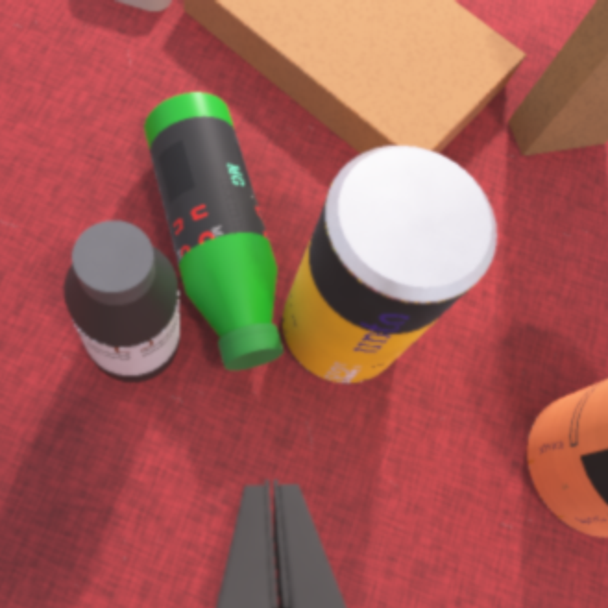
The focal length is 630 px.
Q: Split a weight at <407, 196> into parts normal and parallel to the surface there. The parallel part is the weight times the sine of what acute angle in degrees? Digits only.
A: 0
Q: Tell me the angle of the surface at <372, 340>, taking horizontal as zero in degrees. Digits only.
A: 90
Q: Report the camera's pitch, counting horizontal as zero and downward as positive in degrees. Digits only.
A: 66
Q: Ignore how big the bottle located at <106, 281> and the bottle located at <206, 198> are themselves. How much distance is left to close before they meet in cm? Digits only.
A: 0.8
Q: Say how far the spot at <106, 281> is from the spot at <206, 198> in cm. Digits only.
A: 9.3
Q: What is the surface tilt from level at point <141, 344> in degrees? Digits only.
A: 89
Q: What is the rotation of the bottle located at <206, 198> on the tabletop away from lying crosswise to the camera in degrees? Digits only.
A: 73
